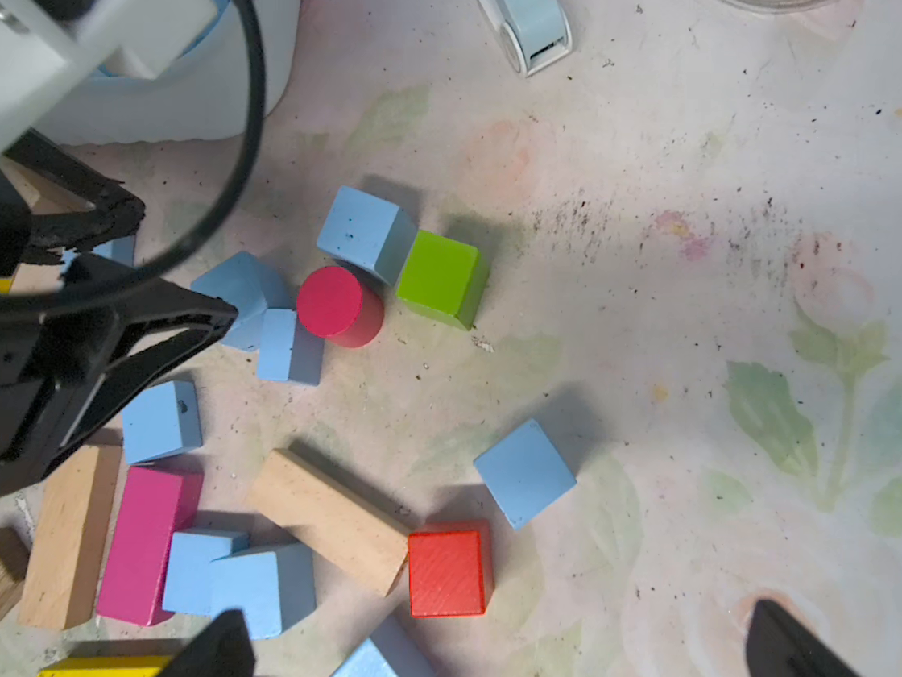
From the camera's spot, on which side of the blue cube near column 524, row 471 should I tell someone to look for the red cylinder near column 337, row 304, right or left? Left.
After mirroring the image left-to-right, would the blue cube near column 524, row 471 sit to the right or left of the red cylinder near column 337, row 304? Left.
